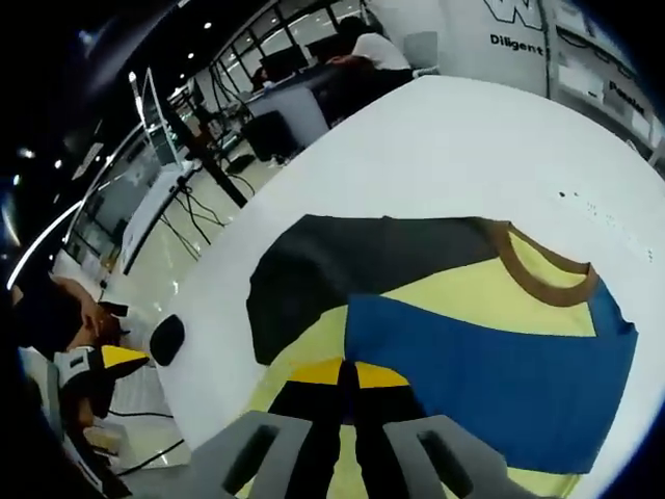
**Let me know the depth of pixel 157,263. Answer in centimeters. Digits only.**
209.3

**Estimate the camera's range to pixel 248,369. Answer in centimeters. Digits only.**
20.4

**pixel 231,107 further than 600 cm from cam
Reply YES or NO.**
NO.

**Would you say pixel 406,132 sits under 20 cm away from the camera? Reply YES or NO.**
NO.

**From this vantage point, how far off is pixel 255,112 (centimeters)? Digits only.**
189.5

